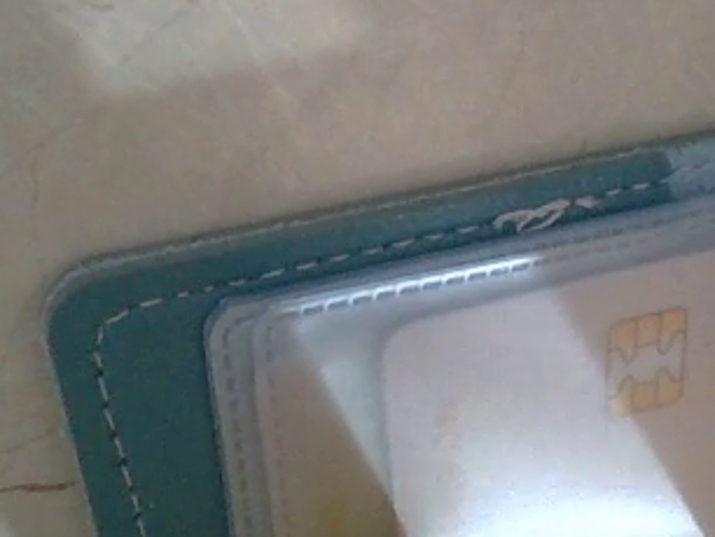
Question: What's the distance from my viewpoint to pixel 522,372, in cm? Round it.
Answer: 9

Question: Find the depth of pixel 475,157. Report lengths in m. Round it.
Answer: 0.08

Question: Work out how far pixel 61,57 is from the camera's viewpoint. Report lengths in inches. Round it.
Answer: 3

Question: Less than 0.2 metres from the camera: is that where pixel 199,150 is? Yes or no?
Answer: Yes.

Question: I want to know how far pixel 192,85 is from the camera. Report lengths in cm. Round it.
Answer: 7

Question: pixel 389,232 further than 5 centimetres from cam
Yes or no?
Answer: Yes.

